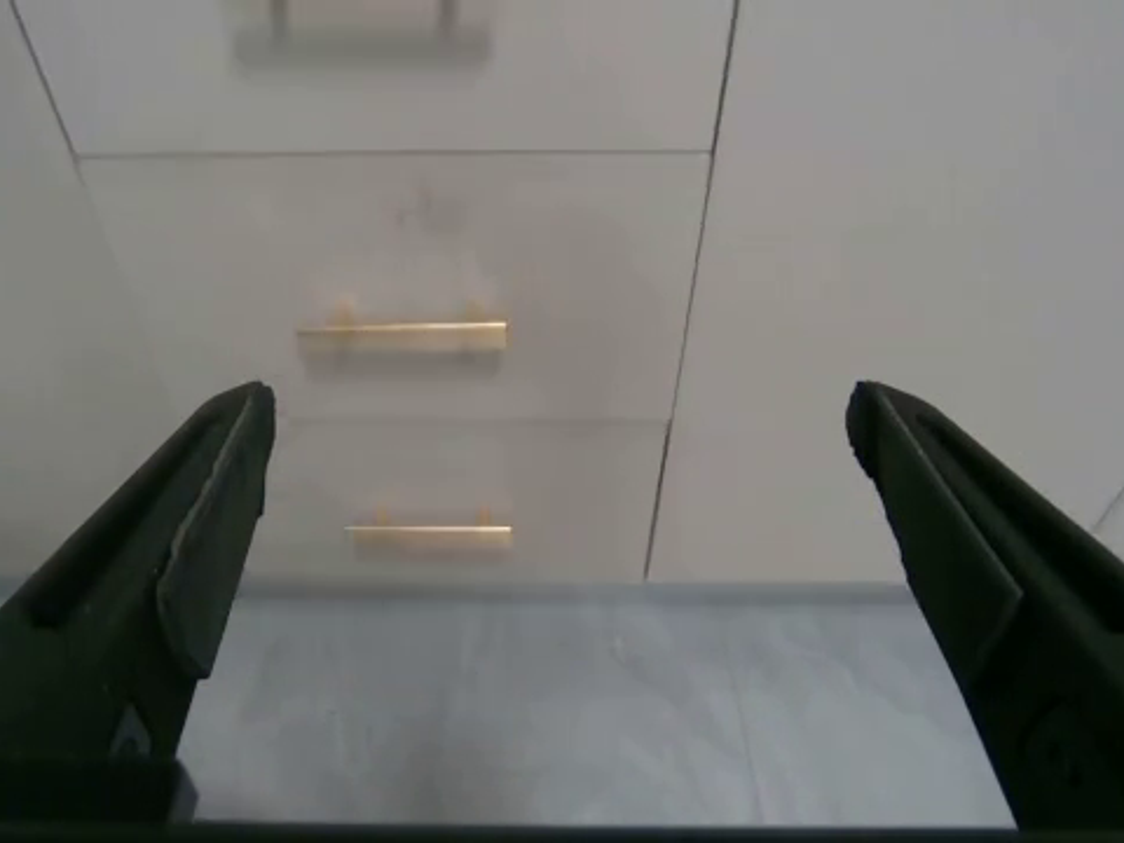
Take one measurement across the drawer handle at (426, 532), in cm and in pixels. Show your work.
Physical size: about 15.1 cm
Opposite edges: (350, 534), (511, 530)
Size in the image = sqrt((511 - 350)^2 + (534 - 530)^2) = 161 px
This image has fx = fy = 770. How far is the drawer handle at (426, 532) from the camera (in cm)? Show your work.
Distance from the camera = focal length * physical size / size in the image = 770 * 15.1 / 161 = 72.2 cm
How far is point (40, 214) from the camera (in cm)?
50.7
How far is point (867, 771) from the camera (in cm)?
72.6
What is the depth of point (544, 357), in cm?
57.5
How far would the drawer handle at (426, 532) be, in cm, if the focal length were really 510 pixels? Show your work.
Distance from the camera = focal length * physical size / size in the image = 510 * 15.1 / 161 = 47.8 cm
